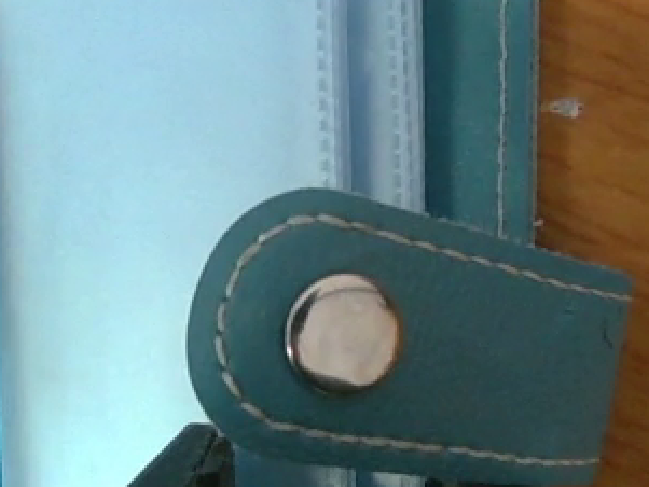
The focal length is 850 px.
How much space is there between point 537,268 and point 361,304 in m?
0.016

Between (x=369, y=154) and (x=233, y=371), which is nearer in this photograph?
(x=233, y=371)

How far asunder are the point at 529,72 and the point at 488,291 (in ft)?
0.096

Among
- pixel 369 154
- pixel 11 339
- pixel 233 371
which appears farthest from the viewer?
pixel 11 339

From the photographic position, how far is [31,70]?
0.333 feet

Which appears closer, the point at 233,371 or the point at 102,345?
the point at 233,371

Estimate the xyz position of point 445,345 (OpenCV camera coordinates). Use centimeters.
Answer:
(1.0, 0.8, 6.9)

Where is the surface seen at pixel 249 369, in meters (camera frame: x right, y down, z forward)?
(-0.006, 0.009, 0.065)

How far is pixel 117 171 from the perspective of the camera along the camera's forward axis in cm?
9.8

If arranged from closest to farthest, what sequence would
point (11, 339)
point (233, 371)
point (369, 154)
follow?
point (233, 371) → point (369, 154) → point (11, 339)

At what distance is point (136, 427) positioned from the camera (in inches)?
4.01

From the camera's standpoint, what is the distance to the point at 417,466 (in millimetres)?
70

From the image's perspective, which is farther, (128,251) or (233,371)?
(128,251)

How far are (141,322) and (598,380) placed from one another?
0.052 metres

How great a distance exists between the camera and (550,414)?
0.073m

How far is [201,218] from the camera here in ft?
0.309

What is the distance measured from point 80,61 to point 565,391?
0.065 m

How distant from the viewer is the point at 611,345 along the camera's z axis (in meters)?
0.074

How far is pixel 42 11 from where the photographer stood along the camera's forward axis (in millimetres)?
100

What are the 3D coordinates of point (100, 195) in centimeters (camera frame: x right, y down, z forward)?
(-2.6, -0.6, 9.9)

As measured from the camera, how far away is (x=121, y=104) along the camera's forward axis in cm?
9.7

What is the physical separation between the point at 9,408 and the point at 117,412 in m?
0.017
